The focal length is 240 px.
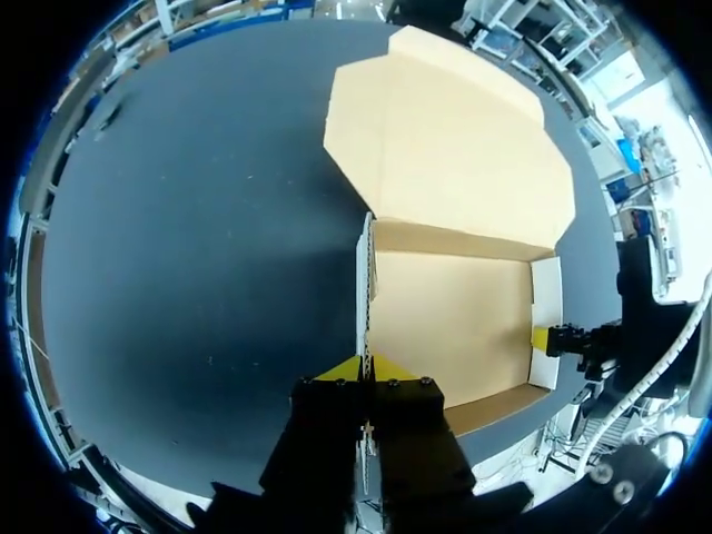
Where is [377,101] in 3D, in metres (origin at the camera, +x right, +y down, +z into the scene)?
(0.008, -0.119, 0.128)

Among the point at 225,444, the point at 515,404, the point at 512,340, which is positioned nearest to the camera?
the point at 225,444

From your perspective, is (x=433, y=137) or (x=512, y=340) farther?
(x=512, y=340)

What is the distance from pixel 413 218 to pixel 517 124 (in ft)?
0.52

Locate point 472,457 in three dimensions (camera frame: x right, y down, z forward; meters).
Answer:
(0.117, 0.202, 0.180)

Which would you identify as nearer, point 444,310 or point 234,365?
point 234,365

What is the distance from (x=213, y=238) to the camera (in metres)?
0.16

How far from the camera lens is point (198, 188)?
15.7cm

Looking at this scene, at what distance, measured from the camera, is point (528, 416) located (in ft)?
0.66

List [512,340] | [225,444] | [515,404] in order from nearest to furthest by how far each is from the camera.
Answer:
1. [225,444]
2. [515,404]
3. [512,340]

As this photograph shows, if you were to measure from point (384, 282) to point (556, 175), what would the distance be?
0.720 ft

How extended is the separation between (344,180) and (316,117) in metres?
0.08

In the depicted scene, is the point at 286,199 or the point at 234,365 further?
the point at 286,199

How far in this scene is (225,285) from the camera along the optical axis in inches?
6.13

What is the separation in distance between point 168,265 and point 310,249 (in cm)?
12.9

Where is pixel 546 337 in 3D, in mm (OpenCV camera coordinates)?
(179, 62, 176)

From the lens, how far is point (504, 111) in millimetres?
151

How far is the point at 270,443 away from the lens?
0.15 meters

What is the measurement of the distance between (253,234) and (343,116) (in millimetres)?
109

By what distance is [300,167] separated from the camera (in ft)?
0.58

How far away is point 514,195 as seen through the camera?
0.16 m

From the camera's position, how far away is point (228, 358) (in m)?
0.15

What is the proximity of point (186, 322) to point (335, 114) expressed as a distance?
189mm
